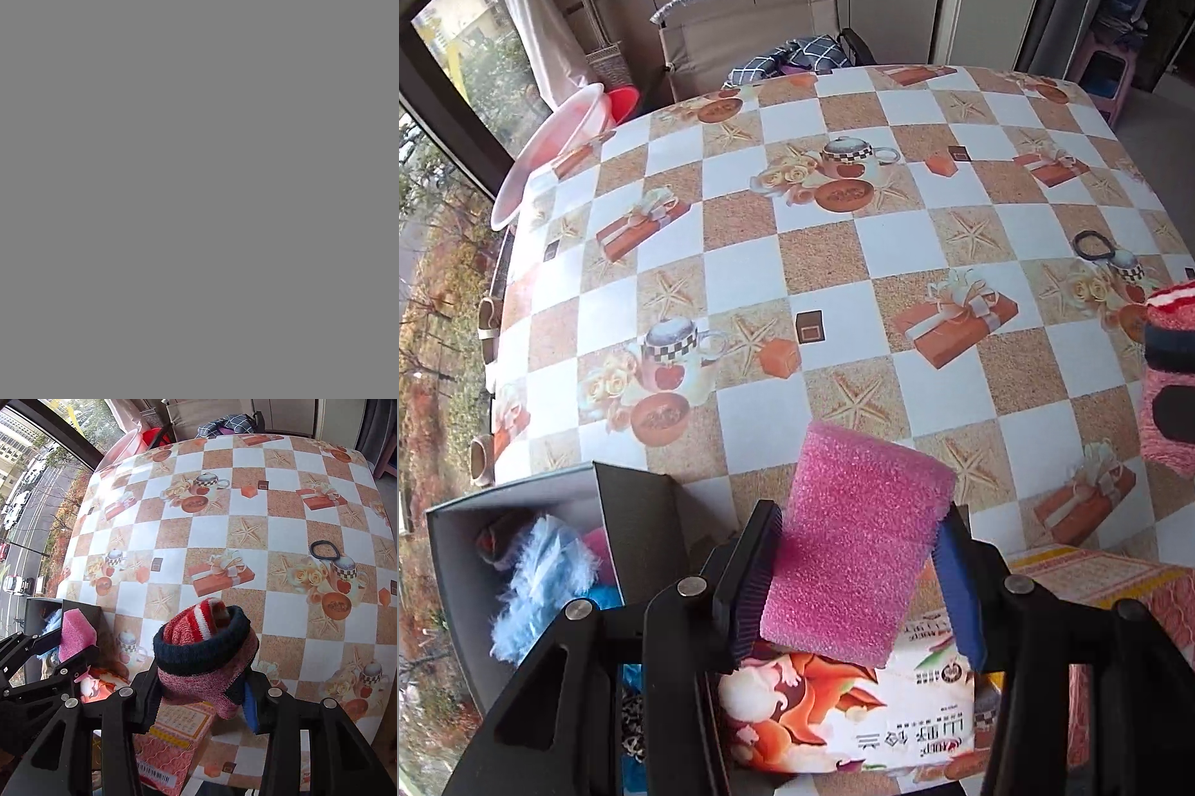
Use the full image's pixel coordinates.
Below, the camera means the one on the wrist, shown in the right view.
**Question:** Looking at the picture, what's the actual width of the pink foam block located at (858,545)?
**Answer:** About 40 millimetres

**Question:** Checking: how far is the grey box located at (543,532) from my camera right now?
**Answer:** About 205 millimetres

